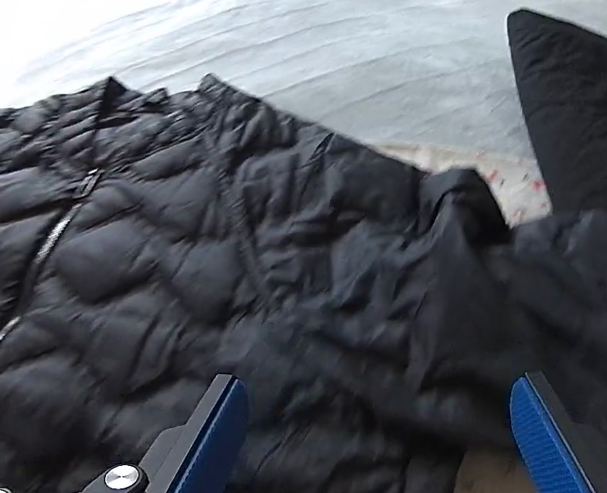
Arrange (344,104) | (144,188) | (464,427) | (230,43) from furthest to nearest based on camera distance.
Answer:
(230,43), (344,104), (144,188), (464,427)

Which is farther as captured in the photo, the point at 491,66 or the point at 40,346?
the point at 491,66

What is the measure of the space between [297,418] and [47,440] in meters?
0.134

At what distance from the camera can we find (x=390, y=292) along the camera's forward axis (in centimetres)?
24.4

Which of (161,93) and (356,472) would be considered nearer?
(356,472)

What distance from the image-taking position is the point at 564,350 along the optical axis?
0.715 ft

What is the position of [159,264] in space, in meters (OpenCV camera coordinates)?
(-0.090, 0.011, 0.287)

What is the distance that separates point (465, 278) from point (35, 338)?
245 millimetres

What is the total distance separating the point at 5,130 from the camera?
39.0 cm

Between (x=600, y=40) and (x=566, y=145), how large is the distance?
211mm

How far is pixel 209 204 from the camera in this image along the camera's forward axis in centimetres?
32.2

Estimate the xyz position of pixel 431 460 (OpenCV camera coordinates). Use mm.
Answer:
(59, 103, 206)

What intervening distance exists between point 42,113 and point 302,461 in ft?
1.313

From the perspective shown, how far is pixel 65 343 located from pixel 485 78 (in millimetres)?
455

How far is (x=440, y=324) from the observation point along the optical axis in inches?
8.96

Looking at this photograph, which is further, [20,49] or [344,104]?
[20,49]

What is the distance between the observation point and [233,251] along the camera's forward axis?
29.1cm

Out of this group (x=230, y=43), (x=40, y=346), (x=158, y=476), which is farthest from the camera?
(x=230, y=43)

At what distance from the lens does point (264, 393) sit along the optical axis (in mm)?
228

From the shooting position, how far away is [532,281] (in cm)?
23.4

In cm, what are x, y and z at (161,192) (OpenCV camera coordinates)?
(-10.3, -3.9, 33.3)

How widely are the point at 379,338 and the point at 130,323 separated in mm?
141

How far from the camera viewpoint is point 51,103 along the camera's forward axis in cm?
42.3
